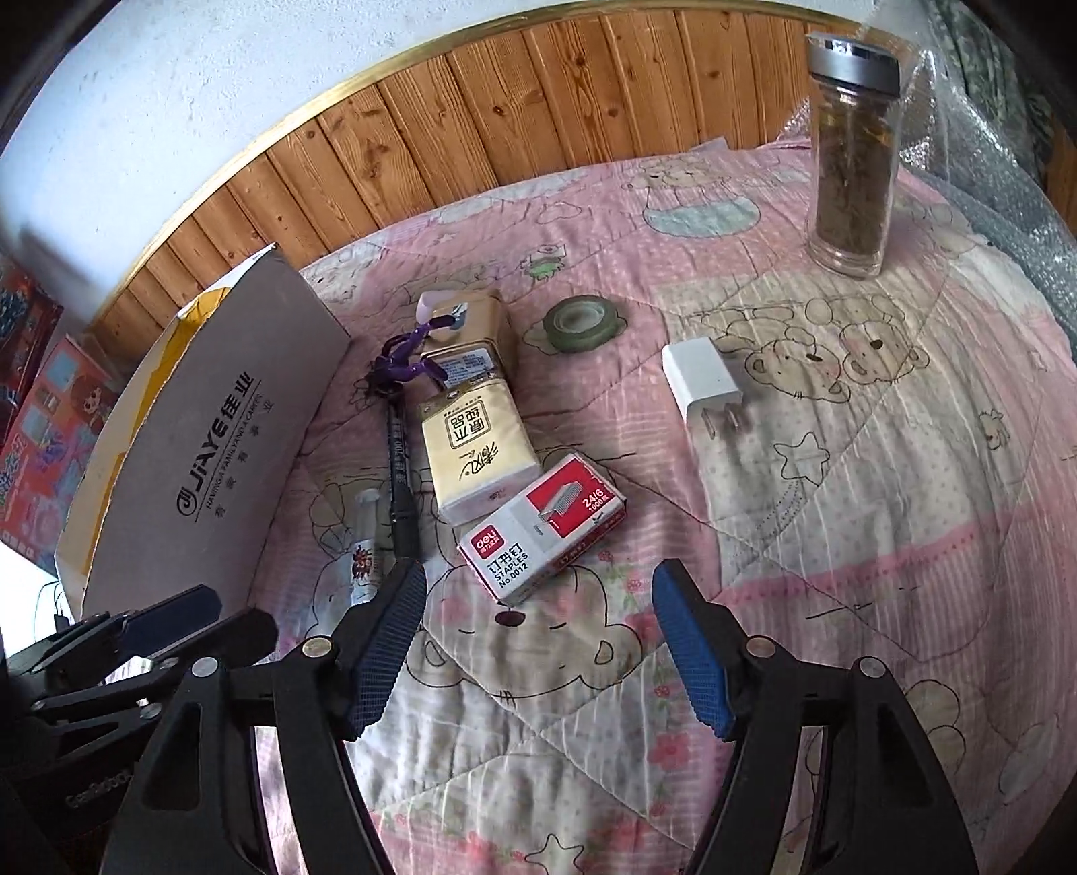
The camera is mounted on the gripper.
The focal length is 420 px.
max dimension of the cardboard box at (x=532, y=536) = 7.1 centimetres.
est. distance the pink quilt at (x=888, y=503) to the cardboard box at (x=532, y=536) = 17.2 centimetres.
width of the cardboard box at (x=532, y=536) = 3.9 centimetres.
